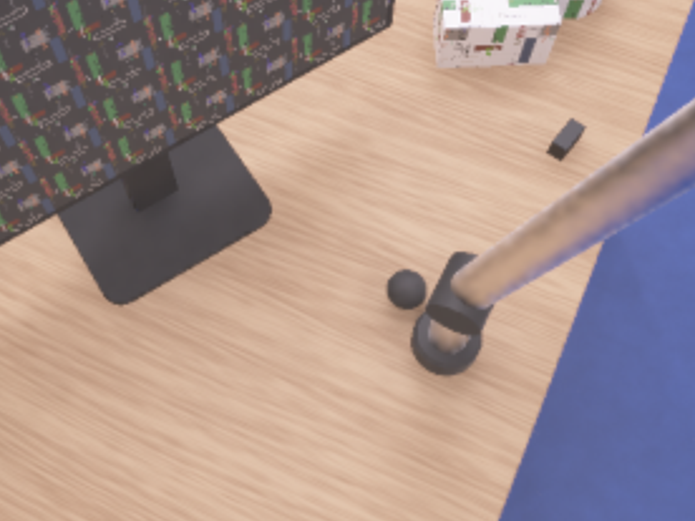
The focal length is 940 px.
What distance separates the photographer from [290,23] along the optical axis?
36.12 inches

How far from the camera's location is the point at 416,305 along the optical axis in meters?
1.024

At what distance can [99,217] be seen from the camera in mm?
1065

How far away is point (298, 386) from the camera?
101.0 cm

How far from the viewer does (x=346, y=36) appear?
100.2 centimetres

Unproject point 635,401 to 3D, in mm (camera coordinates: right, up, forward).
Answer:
(513, -254, 1852)

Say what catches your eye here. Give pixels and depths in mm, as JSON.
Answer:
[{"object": "box", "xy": [494, 23], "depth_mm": 1095}, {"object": "monitor", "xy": [89, 49], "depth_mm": 761}]

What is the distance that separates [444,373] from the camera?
3.314ft

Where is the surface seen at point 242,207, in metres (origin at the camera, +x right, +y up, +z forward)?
(-0.119, 0.061, 1.076)

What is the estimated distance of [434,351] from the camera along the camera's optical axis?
39.17 inches

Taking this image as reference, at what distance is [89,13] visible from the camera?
28.56 inches
